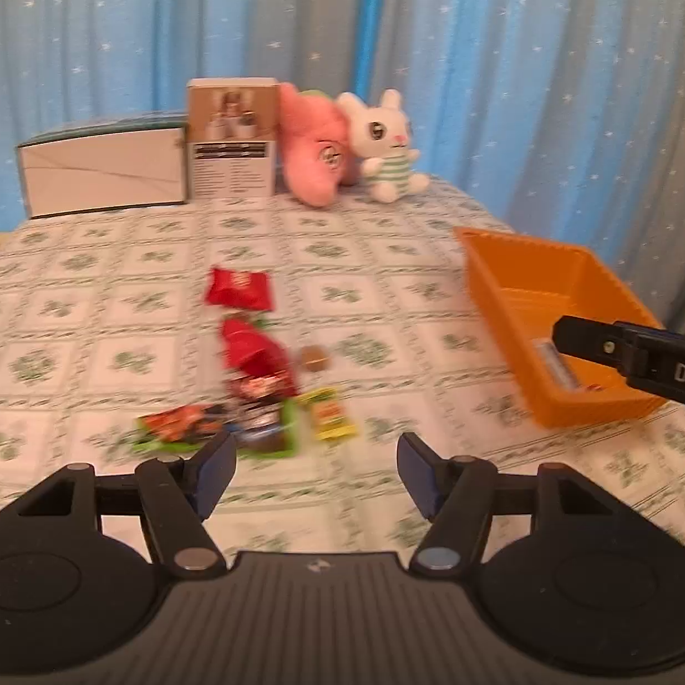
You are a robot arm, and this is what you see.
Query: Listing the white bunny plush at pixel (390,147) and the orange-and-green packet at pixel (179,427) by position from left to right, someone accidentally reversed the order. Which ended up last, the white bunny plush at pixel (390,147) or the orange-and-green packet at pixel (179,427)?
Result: the orange-and-green packet
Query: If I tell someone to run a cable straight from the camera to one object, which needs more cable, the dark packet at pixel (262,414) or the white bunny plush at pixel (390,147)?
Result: the white bunny plush
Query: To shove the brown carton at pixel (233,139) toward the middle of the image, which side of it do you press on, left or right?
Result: left
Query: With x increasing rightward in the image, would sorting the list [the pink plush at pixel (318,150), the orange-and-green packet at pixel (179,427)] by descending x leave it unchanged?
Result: yes
